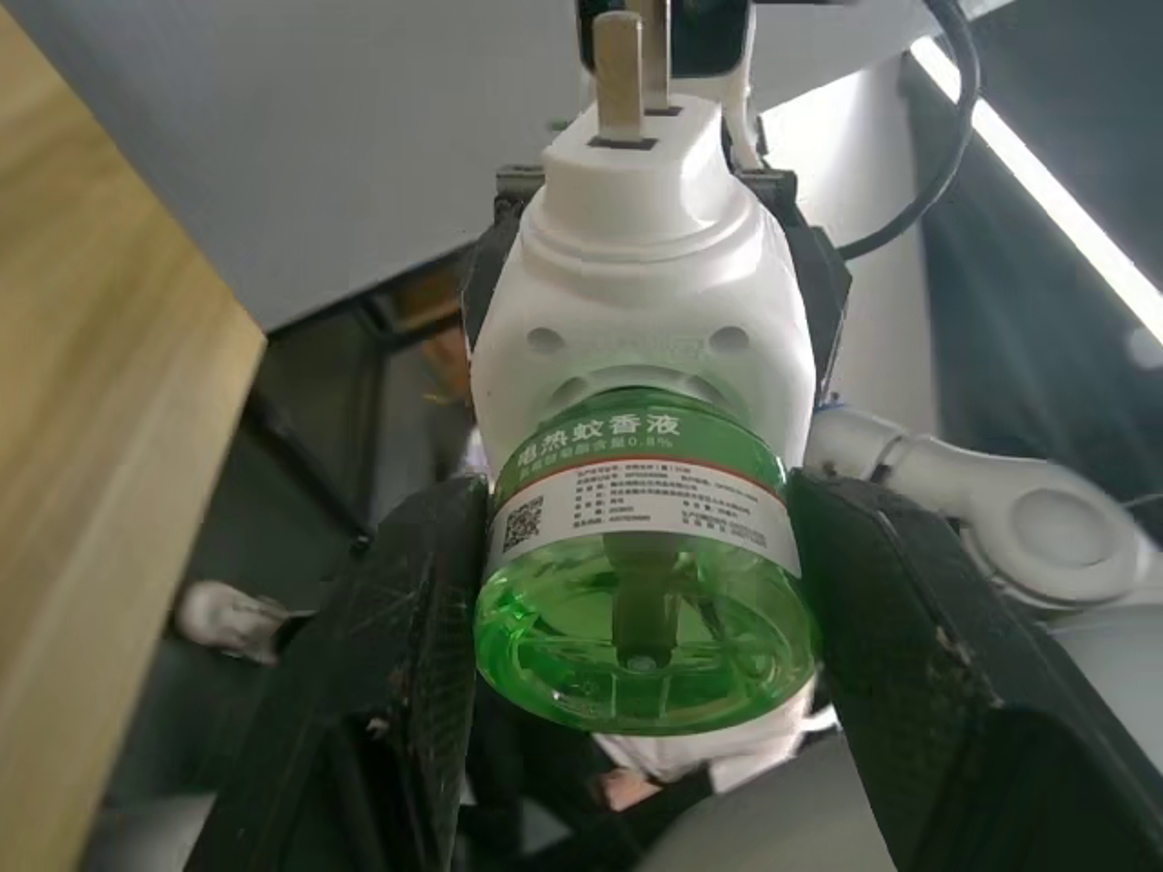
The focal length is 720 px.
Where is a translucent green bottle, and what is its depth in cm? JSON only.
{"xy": [640, 609], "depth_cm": 7.8}
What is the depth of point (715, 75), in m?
0.18
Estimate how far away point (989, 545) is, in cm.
28.1
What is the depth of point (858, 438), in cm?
33.6
